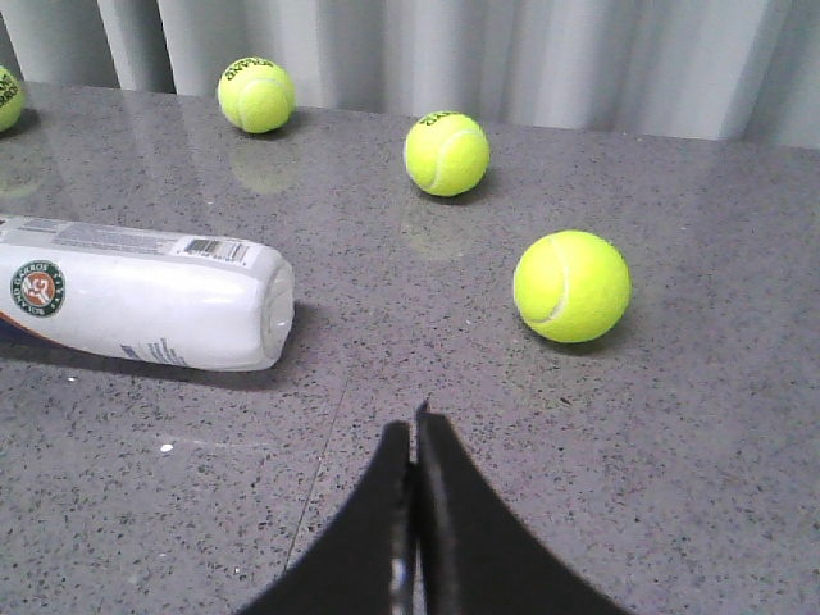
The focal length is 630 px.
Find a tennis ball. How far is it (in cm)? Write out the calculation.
Position in the image: (570, 281)
Endpoints: (513, 286), (629, 286)
Apparent span = 629 - 513 = 116 px
Real span ≈ 6.6 cm
Distance = focal length × real span / apparent span = 630 × 6.6 / 116 = 35.8 cm
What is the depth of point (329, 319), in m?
0.400
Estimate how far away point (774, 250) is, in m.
0.473
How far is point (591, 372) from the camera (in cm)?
36.9
